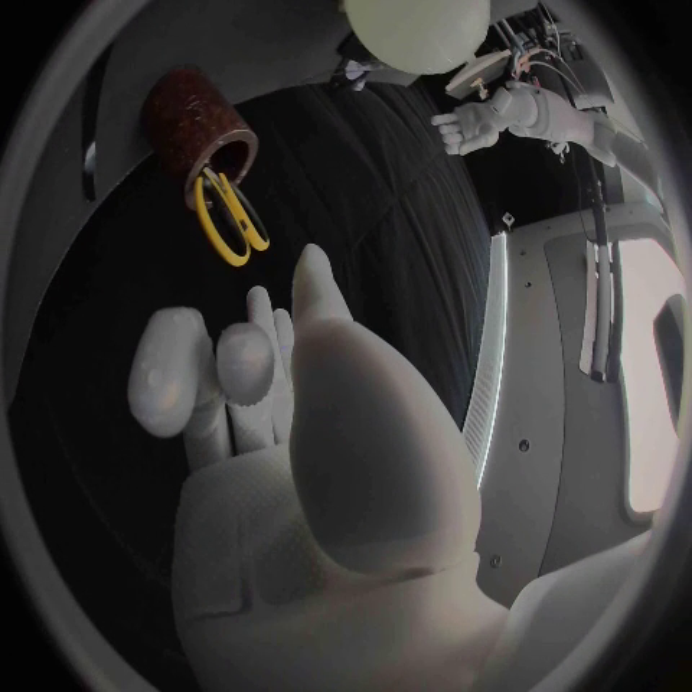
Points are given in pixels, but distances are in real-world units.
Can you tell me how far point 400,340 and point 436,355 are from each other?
354 millimetres

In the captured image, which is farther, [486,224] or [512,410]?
[486,224]

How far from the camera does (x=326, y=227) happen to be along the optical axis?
61.2 cm

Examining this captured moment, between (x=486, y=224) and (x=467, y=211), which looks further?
(x=486, y=224)

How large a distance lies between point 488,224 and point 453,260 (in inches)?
75.10

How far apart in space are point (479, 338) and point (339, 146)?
1.698 m

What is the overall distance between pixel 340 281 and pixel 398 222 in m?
0.471

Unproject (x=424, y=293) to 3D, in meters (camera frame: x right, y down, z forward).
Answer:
(0.448, -0.226, 0.975)

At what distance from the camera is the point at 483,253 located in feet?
6.095

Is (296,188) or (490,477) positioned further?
(490,477)

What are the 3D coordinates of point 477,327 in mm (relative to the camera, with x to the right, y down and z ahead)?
(1265, -132, 1540)

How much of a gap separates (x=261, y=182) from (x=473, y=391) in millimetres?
1729

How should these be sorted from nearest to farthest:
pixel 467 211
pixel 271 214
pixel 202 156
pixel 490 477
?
pixel 202 156 < pixel 271 214 < pixel 490 477 < pixel 467 211

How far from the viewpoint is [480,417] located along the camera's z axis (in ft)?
3.923

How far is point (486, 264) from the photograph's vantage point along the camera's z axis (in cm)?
190.4

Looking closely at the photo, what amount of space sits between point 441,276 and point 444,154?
48.88 inches

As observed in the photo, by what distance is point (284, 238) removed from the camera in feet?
1.718

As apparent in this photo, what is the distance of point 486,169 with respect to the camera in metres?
1.721

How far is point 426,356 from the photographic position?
0.972m

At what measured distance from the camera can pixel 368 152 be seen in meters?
0.757

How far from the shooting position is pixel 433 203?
1114mm

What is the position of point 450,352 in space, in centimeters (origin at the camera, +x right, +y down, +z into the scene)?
(71.7, 3.6, 115.9)

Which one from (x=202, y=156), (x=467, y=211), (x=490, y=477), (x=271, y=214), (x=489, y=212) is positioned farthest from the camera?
(x=489, y=212)
